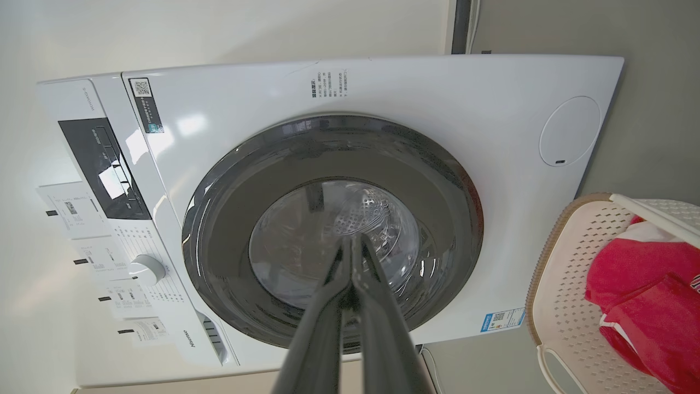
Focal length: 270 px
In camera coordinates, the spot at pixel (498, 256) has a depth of 19.6in.
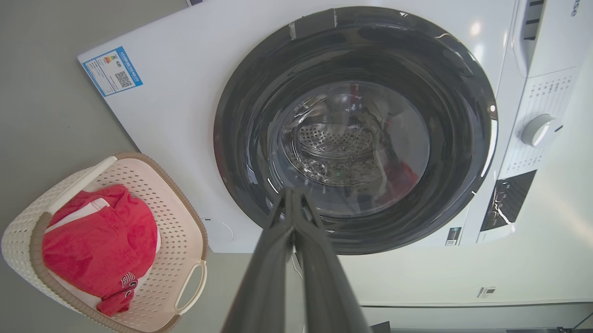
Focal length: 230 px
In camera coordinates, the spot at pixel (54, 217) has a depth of 12.4in.
